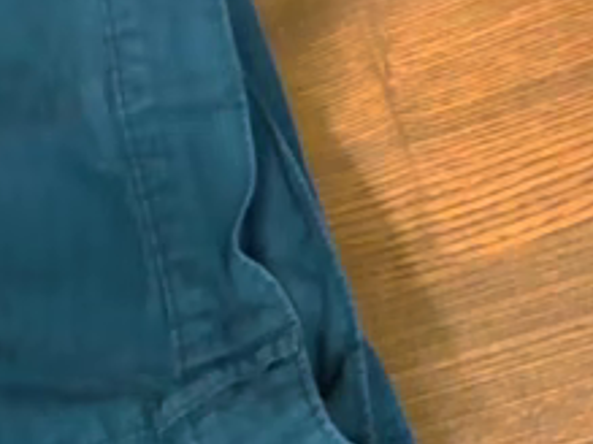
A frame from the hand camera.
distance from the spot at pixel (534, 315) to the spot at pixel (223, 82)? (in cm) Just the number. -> 12.2
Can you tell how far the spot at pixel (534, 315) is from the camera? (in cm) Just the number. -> 27.2
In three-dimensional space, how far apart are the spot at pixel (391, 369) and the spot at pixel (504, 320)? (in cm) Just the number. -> 3.9
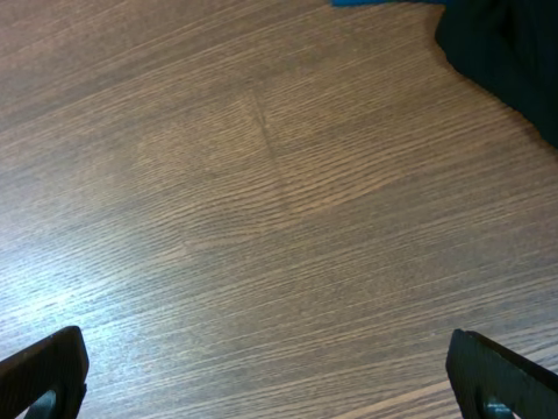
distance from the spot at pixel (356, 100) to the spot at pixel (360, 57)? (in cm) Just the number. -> 3.2
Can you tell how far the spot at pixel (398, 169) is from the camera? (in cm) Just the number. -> 24.3
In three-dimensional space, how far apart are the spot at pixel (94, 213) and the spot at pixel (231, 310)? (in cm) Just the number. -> 12.3
